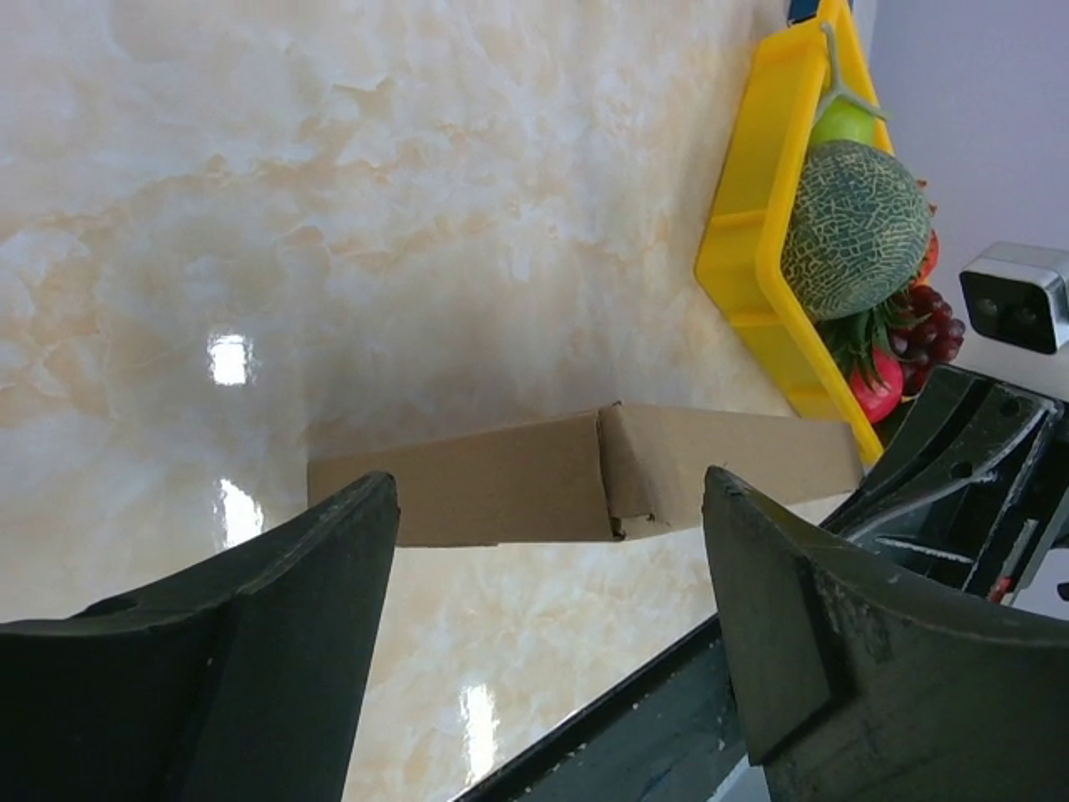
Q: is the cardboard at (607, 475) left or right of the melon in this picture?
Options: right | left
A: left
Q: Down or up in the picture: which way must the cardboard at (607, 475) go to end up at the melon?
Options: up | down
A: up
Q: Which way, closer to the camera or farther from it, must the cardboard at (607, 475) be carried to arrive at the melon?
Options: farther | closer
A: farther
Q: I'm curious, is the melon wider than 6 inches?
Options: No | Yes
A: No
